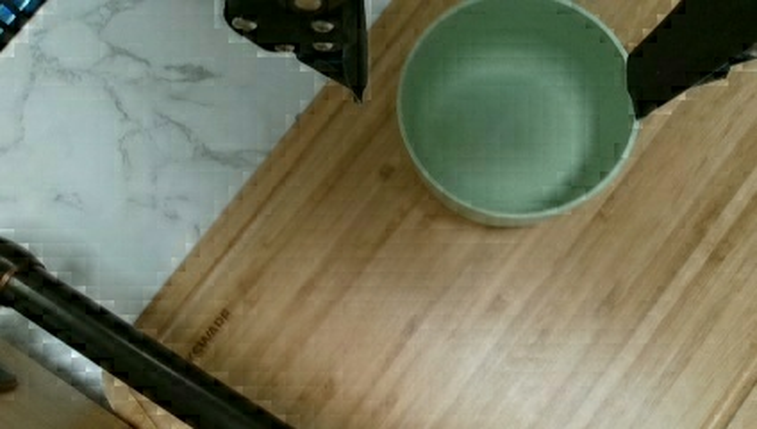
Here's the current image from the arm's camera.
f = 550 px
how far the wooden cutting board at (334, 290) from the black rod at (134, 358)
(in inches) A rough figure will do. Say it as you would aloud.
four inches
